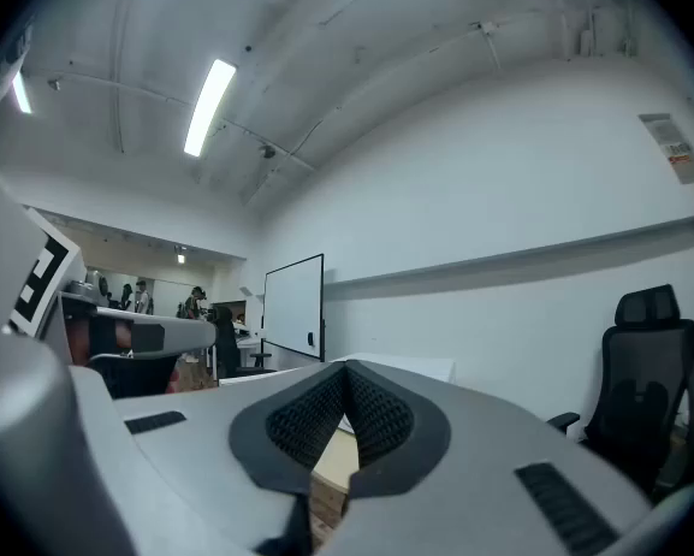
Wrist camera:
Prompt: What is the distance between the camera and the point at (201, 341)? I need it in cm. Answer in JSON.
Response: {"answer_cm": 13.3}

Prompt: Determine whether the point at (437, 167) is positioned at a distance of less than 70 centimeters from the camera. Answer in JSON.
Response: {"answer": false}

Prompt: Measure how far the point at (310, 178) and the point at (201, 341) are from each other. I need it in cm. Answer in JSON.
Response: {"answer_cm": 260.9}

